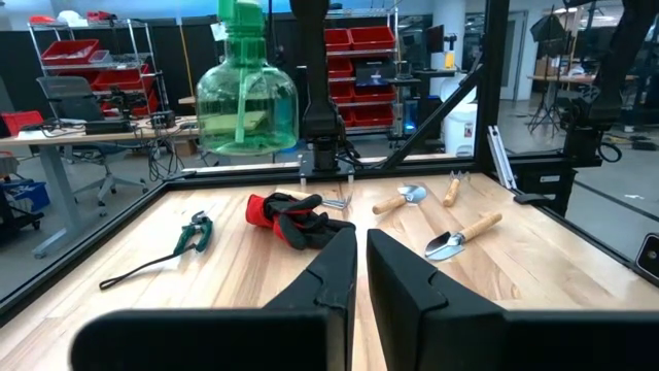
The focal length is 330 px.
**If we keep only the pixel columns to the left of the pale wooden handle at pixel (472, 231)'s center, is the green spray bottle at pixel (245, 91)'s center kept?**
yes

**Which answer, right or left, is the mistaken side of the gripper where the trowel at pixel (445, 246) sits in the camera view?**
left

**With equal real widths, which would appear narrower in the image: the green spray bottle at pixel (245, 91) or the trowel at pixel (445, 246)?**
the trowel

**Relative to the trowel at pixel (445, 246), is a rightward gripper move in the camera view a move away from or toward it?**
toward

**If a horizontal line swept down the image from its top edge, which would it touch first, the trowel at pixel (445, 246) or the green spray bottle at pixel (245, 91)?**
the green spray bottle

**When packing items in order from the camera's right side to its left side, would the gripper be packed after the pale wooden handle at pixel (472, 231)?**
yes

